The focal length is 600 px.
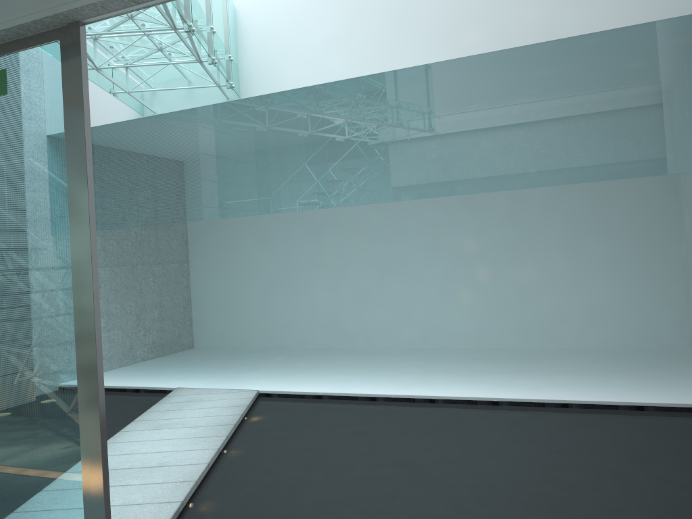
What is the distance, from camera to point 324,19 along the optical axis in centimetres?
514

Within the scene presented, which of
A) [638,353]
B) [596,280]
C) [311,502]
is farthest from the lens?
[596,280]

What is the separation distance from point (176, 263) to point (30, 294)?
6111 mm

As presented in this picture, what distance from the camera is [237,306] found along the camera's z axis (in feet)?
26.8

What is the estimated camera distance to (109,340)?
7020mm

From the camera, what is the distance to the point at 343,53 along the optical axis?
507cm

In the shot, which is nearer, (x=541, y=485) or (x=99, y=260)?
(x=541, y=485)

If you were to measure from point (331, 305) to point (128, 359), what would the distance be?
8.38ft

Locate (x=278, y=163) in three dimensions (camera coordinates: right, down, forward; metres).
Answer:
(-0.60, -0.67, 5.32)

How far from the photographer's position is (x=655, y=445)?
11.4 feet

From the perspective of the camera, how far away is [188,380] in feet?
19.9

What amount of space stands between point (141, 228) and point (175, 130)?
90.7 inches

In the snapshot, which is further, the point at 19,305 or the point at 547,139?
the point at 547,139

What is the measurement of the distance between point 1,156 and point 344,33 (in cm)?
339

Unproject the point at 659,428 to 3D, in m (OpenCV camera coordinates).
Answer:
(1.99, 1.20, 3.79)

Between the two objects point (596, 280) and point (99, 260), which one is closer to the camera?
point (596, 280)

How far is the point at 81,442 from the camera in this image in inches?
83.3

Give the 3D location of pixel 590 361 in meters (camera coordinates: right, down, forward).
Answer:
(2.33, 1.17, 5.70)

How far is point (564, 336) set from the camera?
6550 mm

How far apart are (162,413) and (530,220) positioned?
4319mm

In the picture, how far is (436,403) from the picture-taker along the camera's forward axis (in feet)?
15.6

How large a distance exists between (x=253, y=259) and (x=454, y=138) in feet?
13.5

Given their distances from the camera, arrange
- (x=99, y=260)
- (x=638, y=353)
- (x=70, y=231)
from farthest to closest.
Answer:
(x=99, y=260)
(x=638, y=353)
(x=70, y=231)
